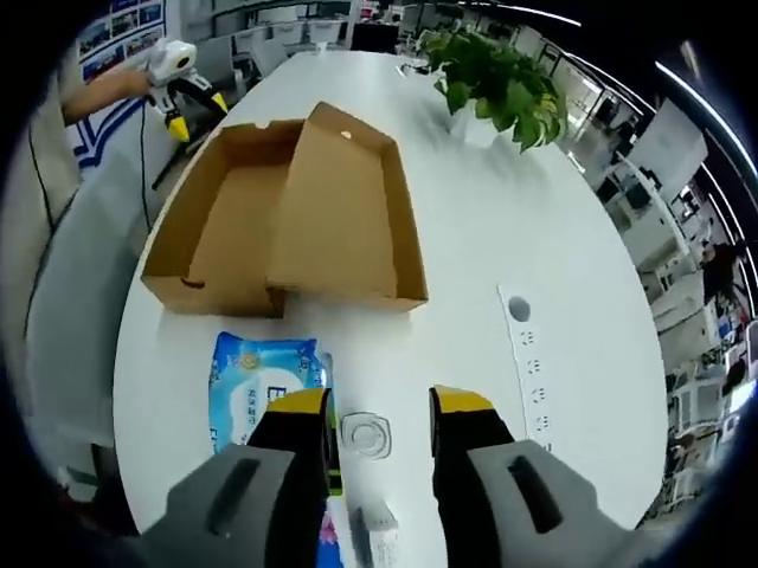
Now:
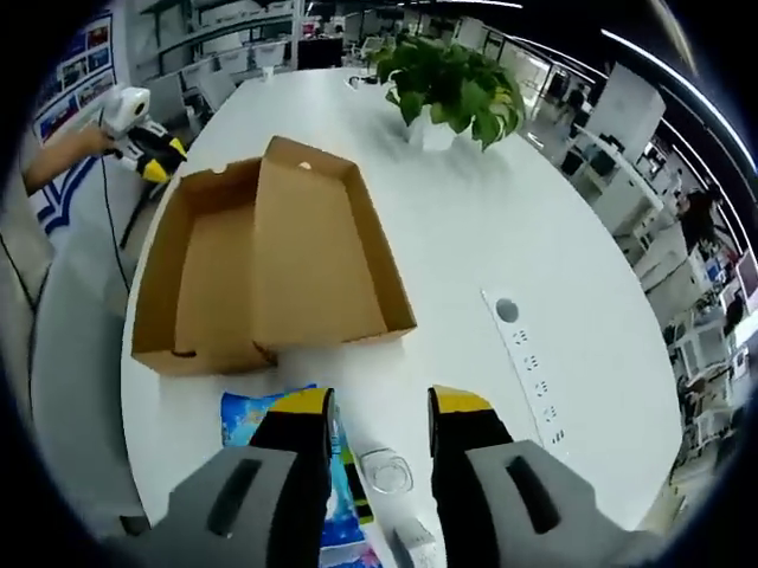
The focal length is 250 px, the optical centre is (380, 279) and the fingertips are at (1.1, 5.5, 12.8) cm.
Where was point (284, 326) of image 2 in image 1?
[300, 272]
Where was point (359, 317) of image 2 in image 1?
[373, 278]
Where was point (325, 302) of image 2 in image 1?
[343, 258]
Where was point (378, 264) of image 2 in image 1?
[401, 236]
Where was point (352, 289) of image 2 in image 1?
[372, 253]
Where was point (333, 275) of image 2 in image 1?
[356, 236]
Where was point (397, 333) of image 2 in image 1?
[407, 303]
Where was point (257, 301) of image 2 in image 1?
[279, 242]
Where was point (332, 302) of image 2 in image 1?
[350, 260]
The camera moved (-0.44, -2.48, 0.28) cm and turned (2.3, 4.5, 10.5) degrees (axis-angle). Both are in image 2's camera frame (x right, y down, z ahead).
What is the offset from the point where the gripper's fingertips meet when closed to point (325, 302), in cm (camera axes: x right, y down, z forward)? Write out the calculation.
In image 1: (343, 258)
Lens distortion: small
With the camera's turn undone = (343, 258) rotated by (-2.3, -4.5, -10.5) degrees = (321, 277)
Parallax in y = 277 - 302 = -25 px
Pixels from centre = 277 - 279 = -2 px
Depth = (focal length * move down - pixels from centre * move ahead) / parallax = (250 * (-2.48) - (-2) * 0.28) / (-25) = (-620 - (-0.56)) / (-25) = -619.44 / (-25) = 24.8 cm
Right of the camera = (x - centre x) * depth / focal length = (325 - 380) * 24.8 / 250 = -5.5 cm
Down from the camera = (y - centre y) * depth / focal length = (302 - 279) * 24.8 / 250 = 2.3 cm
Offset = (right, down, depth) - fingertips = (-5.5, 2.3, 24.8) - (1.1, 5.5, 12.8) = (-6.6, -3.2, 12.0) cm
Between the fingers? no
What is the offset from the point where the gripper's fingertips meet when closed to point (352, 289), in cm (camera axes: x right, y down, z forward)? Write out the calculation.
In image 1: (372, 253)
Lens distortion: small
With the camera's turn undone = (372, 253) rotated by (-2.3, -4.5, -10.5) degrees = (349, 267)
Parallax in y = 267 - 289 = -22 px
Pixels from centre = 267 - 279 = -12 px
Depth = (focal length * move down - pixels from centre * move ahead) / parallax = (250 * (-2.48) - (-12) * 0.28) / (-22) = (-620 - (-3.36)) / (-22) = -616.64 / (-22) = 28.0 cm
Right of the camera = (x - centre x) * depth / focal length = (352 - 380) * 28.0 / 250 = -3.1 cm
Down from the camera = (y - centre y) * depth / focal length = (289 - 279) * 28.0 / 250 = 1.1 cm
Offset = (right, down, depth) - fingertips = (-3.1, 1.1, 28.0) - (1.1, 5.5, 12.8) = (-4.2, -4.4, 15.2) cm
Between the fingers? no
